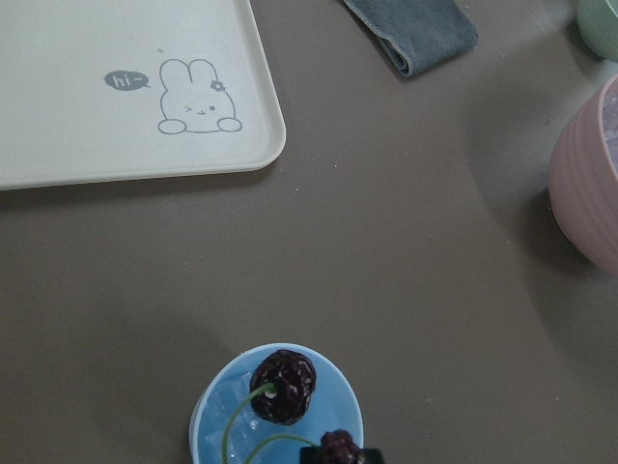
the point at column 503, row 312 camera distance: 0.368 meters
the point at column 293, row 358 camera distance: 0.204 meters
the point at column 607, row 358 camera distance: 0.395 meters
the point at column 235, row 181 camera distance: 0.316 meters
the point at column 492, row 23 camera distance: 0.508 meters
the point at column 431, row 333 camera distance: 0.335 meters
